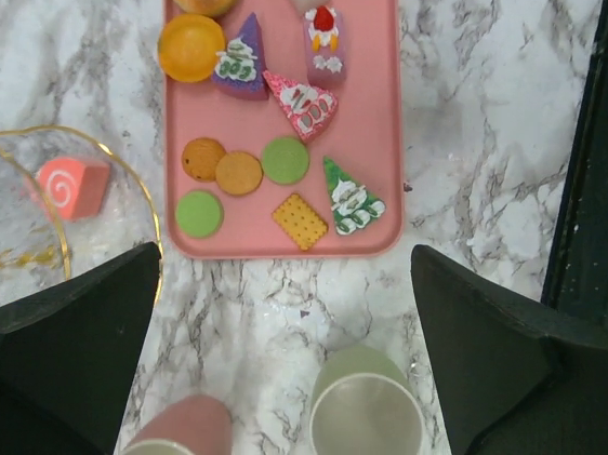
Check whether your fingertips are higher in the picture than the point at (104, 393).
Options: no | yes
yes
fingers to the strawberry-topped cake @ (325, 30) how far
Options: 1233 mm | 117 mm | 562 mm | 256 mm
256 mm
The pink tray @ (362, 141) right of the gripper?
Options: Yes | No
Yes
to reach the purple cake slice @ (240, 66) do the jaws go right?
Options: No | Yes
No
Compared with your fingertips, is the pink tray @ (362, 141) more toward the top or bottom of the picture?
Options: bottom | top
top
